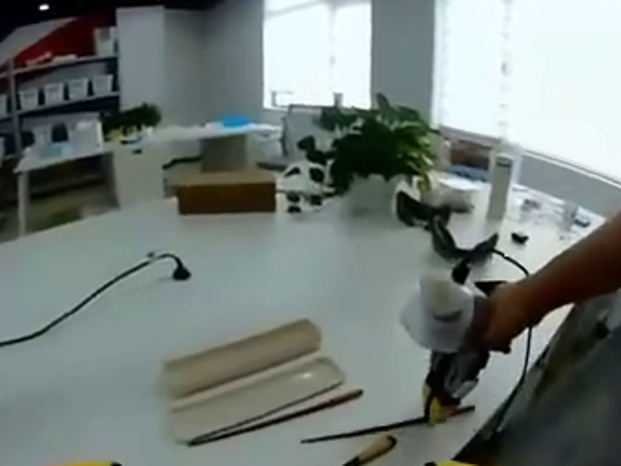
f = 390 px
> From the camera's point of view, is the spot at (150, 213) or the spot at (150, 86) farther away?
The spot at (150, 86).
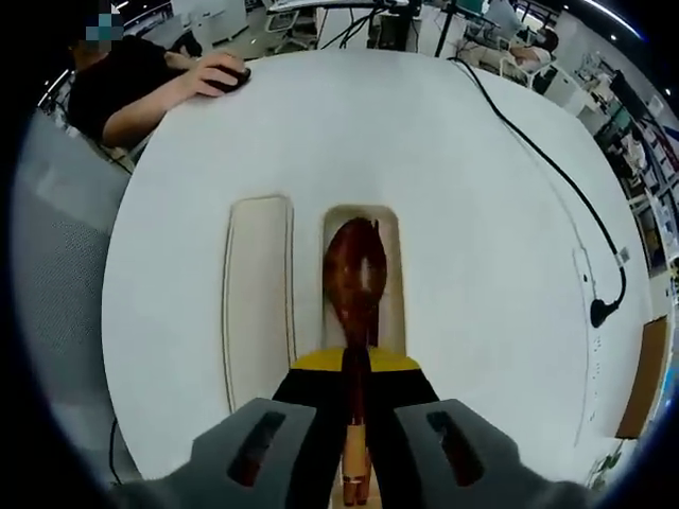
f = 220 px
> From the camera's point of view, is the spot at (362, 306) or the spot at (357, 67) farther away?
The spot at (357, 67).
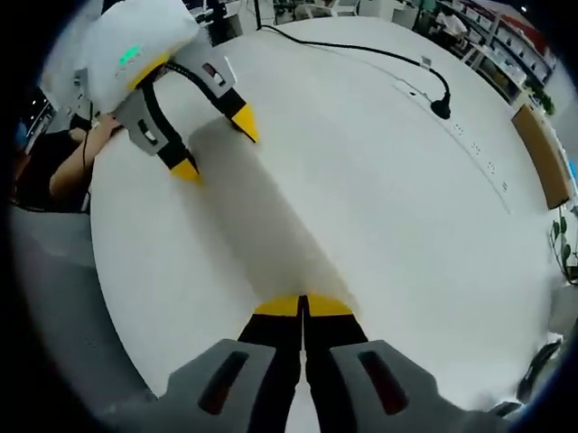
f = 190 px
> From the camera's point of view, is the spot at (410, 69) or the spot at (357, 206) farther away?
The spot at (410, 69).
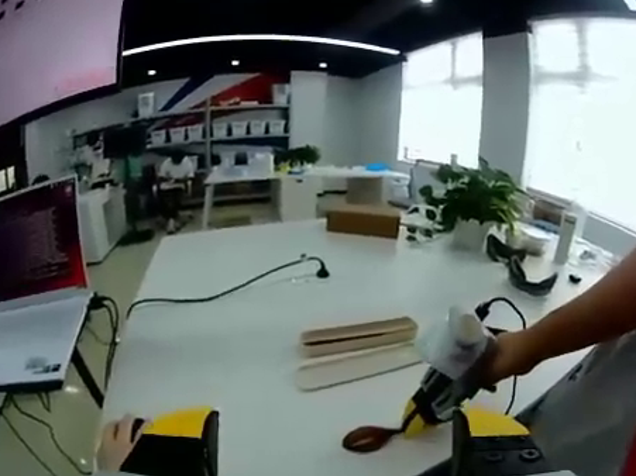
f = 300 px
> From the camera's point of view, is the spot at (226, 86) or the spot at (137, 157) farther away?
The spot at (226, 86).
